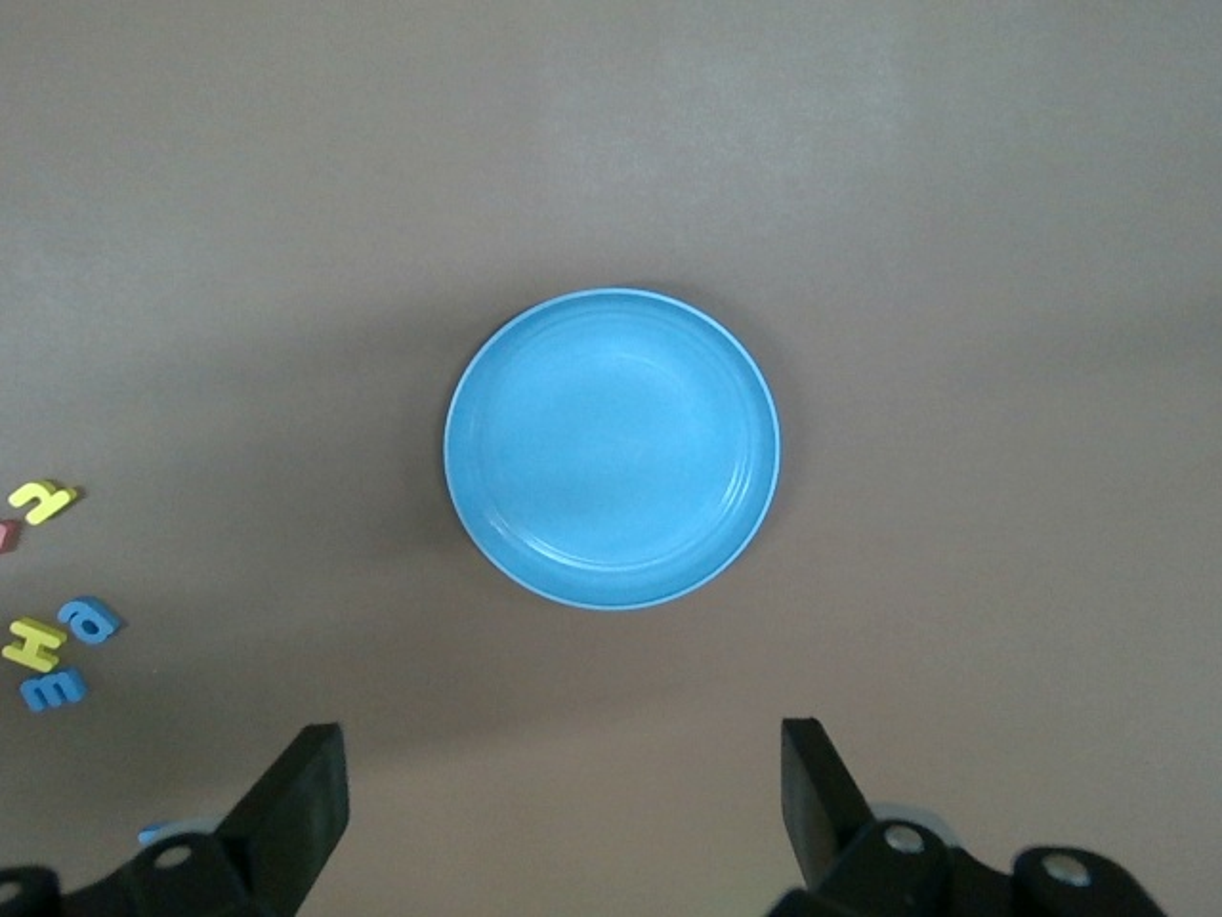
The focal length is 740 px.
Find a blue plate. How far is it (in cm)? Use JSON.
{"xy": [613, 430], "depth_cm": 45.0}
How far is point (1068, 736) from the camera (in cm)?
52.3
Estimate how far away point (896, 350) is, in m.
0.440
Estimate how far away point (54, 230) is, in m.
0.415
